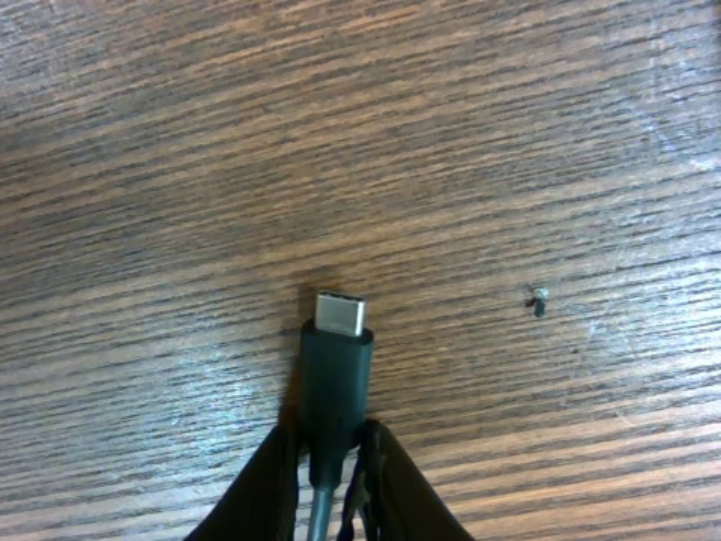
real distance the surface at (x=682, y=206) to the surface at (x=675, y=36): 26 millimetres.
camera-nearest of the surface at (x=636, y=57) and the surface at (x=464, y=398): The surface at (x=636, y=57).
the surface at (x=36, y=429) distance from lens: 96 millimetres.
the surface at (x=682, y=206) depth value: 80 millimetres.
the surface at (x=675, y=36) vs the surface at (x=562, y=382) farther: The surface at (x=562, y=382).
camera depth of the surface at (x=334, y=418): 89 millimetres.
